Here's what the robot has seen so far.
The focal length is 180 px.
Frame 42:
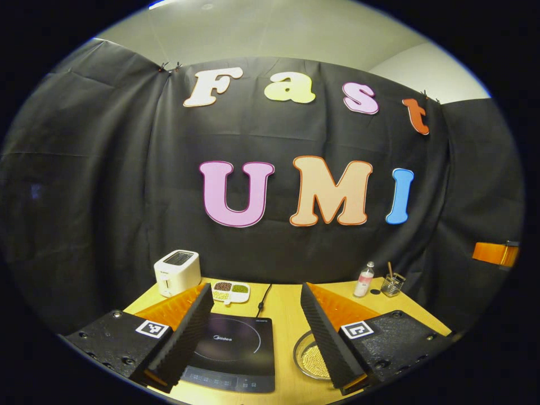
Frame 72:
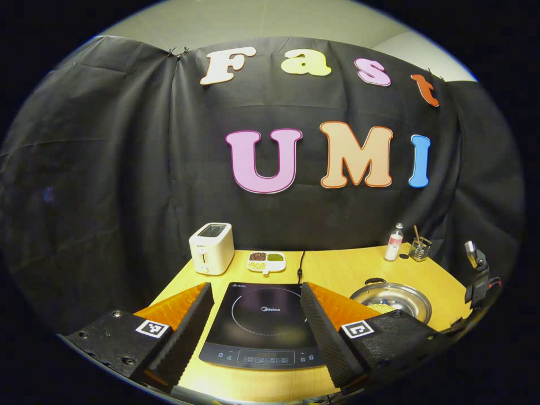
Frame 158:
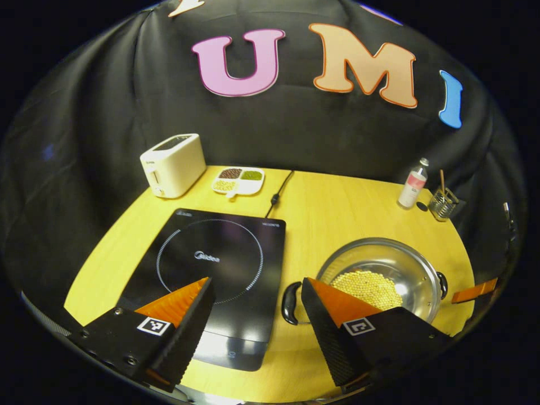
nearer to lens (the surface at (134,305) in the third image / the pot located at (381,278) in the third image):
The surface at (134,305) in the third image.
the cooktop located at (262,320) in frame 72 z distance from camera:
32.7 cm.
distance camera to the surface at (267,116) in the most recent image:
49.5 cm.
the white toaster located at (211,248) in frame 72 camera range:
55.5 cm.
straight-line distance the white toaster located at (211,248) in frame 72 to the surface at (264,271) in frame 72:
21.2 cm.
